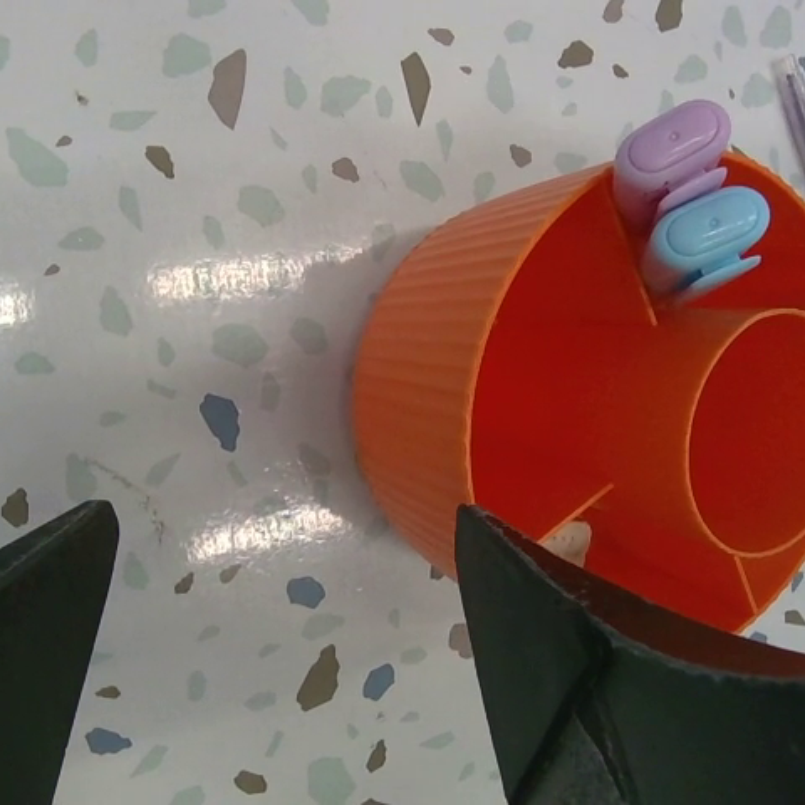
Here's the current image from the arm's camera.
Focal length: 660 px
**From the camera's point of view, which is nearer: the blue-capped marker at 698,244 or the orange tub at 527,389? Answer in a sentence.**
Between the blue-capped marker at 698,244 and the orange tub at 527,389, the one closer to the camera is the blue-capped marker.

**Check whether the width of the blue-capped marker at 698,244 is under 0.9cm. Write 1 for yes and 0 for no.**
0

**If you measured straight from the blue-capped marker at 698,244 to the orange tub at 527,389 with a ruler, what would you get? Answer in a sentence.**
From the blue-capped marker at 698,244 to the orange tub at 527,389 it is 7.1cm.

